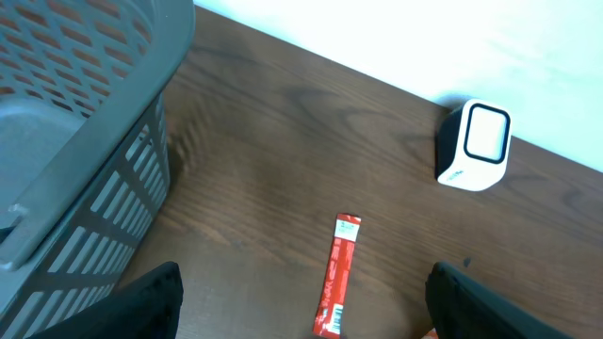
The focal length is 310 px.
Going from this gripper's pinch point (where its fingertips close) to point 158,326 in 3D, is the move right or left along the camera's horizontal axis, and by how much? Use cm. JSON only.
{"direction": "left", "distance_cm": 3.8}

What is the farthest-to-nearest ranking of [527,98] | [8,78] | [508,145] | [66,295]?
[527,98] > [508,145] > [8,78] > [66,295]

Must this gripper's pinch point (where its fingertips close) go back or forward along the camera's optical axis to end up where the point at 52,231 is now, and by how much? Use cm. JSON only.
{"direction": "forward", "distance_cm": 2.8}

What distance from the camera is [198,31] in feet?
1.63

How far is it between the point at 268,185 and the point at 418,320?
0.901 ft

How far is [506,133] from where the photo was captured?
46.5cm

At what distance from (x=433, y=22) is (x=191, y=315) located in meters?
0.50

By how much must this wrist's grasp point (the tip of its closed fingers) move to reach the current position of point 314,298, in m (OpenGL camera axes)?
(0.014, -0.130, -0.295)

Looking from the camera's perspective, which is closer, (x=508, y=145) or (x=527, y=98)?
(x=508, y=145)

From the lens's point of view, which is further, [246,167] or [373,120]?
[373,120]

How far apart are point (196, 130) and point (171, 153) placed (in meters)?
0.05

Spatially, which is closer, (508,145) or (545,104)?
(508,145)

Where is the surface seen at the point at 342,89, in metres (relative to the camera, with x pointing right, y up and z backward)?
(0.066, 0.136, -0.522)

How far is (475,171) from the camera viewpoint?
456 mm

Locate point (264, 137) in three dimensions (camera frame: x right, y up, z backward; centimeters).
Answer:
(-5.9, 4.9, -45.5)

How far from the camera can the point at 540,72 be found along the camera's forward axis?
0.46 metres

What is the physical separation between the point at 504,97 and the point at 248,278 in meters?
0.50

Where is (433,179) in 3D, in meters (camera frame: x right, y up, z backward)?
(0.213, -0.016, -0.499)

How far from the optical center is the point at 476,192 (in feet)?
1.67

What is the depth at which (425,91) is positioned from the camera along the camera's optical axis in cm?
55.0

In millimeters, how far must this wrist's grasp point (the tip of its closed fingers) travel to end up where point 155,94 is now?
109

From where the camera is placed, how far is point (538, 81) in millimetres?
471

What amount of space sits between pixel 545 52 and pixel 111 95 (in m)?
0.54

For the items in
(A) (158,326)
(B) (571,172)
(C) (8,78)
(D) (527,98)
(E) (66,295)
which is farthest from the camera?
(B) (571,172)

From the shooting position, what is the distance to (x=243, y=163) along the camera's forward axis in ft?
1.42

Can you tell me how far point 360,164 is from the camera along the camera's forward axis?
0.48 metres

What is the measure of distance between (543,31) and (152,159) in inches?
19.83
